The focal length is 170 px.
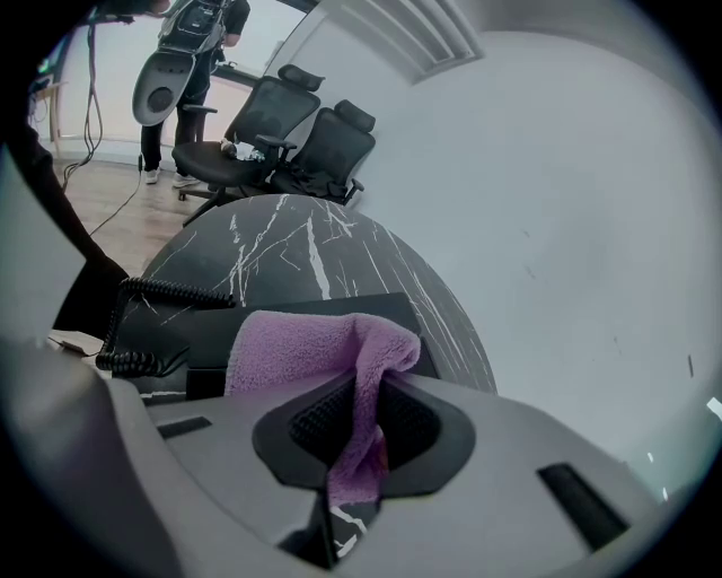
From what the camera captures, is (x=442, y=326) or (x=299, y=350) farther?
(x=442, y=326)

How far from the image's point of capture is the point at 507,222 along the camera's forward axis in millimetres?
510

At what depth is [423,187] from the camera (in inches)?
31.74

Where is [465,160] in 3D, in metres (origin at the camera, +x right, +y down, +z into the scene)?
(0.477, -0.601, 0.633)

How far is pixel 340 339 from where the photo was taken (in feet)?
0.343

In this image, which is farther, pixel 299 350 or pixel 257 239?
pixel 257 239

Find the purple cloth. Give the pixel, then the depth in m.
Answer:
[304, 349], 0.100 m

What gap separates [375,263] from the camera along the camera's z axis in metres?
0.375

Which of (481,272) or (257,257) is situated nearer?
(257,257)

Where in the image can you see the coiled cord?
(169, 294)

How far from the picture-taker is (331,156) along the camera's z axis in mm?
1094

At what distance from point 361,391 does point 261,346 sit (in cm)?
6.8

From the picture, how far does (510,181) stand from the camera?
1.608 ft

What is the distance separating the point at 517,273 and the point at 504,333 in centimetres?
21.2

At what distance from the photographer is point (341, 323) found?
0.356 feet

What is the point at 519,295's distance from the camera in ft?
1.521

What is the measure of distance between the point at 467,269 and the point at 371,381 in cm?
66.7

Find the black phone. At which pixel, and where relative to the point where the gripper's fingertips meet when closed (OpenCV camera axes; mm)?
(328, 305), offset (-22, -38, 30)

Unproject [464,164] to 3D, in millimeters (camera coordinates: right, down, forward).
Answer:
(471, -584, 640)

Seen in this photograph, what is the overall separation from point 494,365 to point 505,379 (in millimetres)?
66
